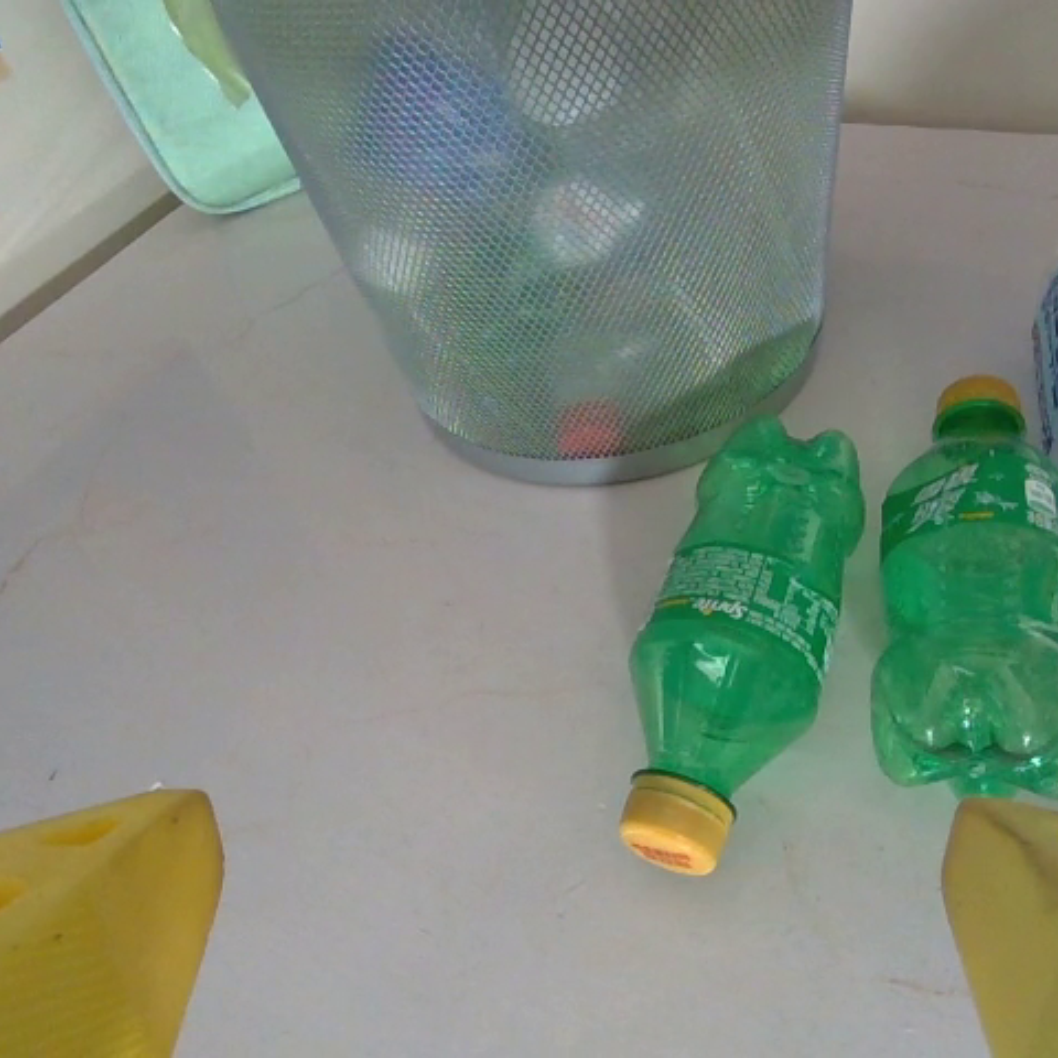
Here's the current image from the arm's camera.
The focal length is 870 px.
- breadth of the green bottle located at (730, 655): 56 millimeters
